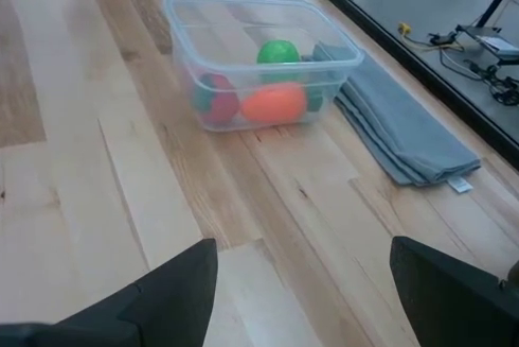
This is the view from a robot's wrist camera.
Input: Where should a highlight box go to cover the cloth at (415, 150), left or right?
Output: right
Input: If you faced the camera, which of your ears, right or left, would be nearer to the cloth at (415, 150)?
Output: left
